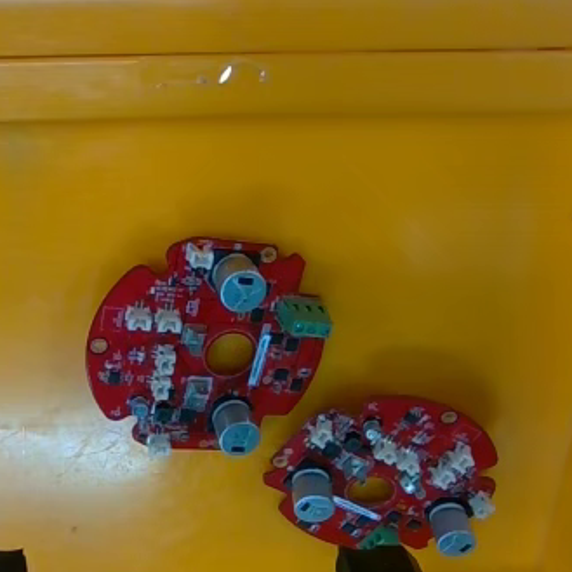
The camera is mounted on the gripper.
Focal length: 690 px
Where should a robot be, left or right of the circuit board at [150, 346], to push it away from the side edge of the picture it's nearest? Format: JSON
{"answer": "left"}
If the camera were level and pointing due south, would the circuit board at [150, 346] be toward the east or west? Format: JSON
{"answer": "east"}
